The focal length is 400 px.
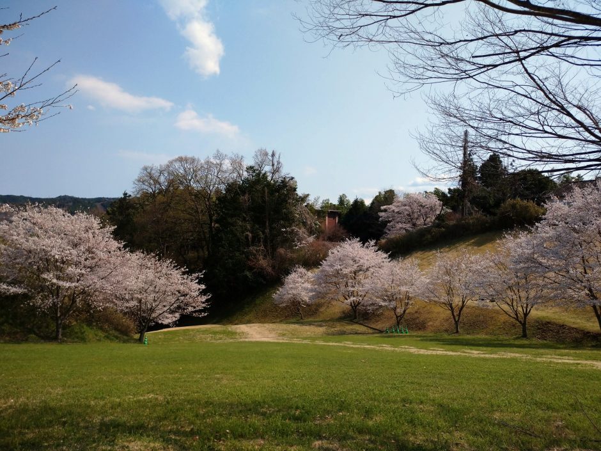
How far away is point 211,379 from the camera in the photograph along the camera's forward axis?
9.29 m

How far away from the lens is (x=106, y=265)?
72.9 feet

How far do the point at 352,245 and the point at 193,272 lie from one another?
71.2 feet

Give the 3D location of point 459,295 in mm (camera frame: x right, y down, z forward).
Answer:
(10774, 4769, 27031)

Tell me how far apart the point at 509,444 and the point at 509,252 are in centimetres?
2585

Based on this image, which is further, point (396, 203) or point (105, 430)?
point (396, 203)

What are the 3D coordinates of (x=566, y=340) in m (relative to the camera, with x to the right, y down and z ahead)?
(14.48, 6.26, 21.67)

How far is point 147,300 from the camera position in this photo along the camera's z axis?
81.3 feet

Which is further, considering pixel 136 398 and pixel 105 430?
pixel 136 398

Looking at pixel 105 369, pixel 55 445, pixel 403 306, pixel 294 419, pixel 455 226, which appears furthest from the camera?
pixel 455 226

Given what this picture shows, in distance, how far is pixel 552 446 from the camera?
16.6 feet

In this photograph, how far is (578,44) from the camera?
13.9 ft

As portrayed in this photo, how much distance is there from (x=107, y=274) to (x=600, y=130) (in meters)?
22.8

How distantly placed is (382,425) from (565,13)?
17.5 ft

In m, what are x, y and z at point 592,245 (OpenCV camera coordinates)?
(15.33, 1.04, 20.94)

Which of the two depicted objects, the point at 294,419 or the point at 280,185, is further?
the point at 280,185

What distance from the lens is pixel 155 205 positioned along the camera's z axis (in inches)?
1842

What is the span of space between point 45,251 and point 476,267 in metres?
25.4

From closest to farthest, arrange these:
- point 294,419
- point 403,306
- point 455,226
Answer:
point 294,419 → point 403,306 → point 455,226

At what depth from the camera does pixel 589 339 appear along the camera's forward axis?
20.9 m

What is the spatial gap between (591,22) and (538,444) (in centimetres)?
488

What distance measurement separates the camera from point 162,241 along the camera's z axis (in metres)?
45.7

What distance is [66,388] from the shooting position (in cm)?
825
